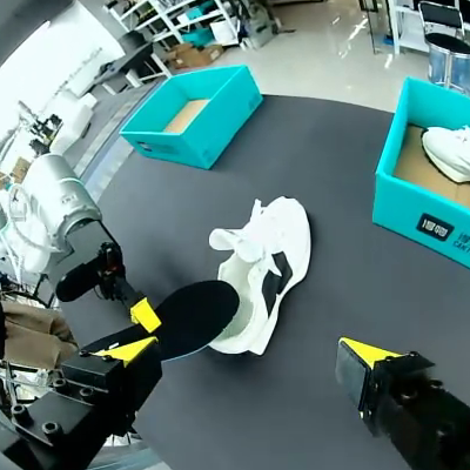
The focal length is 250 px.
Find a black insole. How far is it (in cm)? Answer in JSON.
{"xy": [196, 313], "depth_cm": 32.1}
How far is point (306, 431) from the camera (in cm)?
32.5
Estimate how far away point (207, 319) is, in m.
0.318
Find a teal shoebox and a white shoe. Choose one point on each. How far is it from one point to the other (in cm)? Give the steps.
Teal shoebox: pixel (455, 219), depth ≈ 24.9 cm
White shoe: pixel (269, 262), depth ≈ 36.8 cm
Offset in the image plane ≈ 25.8 cm
Depth offset = 36.8 - 24.9 = 11.9 cm
Distance = sqrt(offset in the image plane^2 + depth offset^2) = sqrt(25.8^2 + 11.9^2) = 28.4 cm
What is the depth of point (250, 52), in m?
2.423
